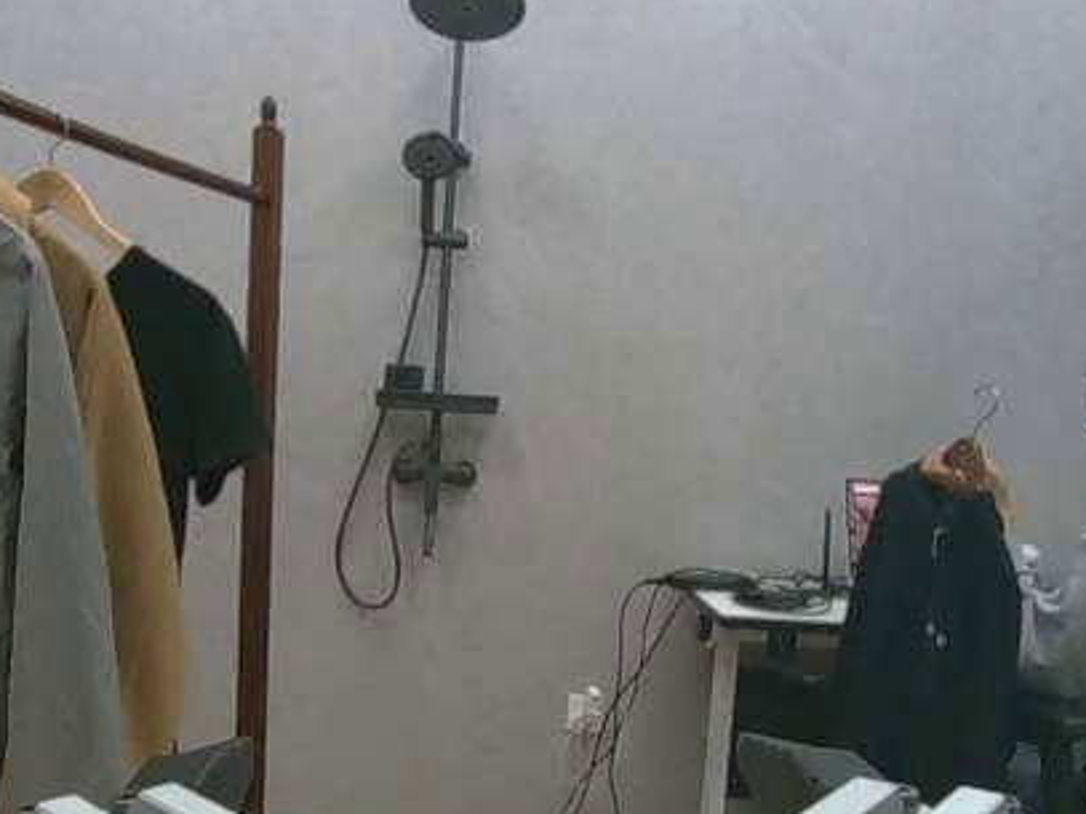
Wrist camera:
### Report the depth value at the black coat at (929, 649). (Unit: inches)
64.8 in

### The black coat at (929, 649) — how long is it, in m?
0.487 m

